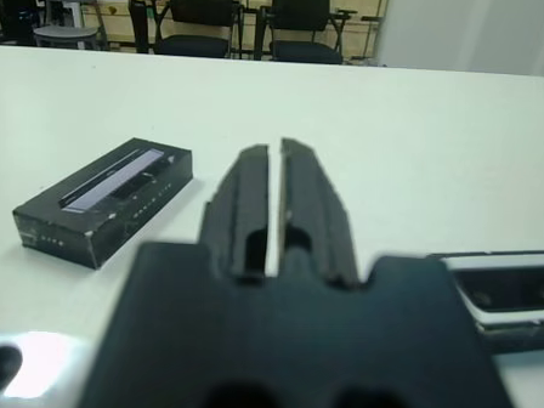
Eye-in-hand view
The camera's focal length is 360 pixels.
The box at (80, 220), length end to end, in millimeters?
About 117 millimeters
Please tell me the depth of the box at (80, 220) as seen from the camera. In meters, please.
About 0.197 meters
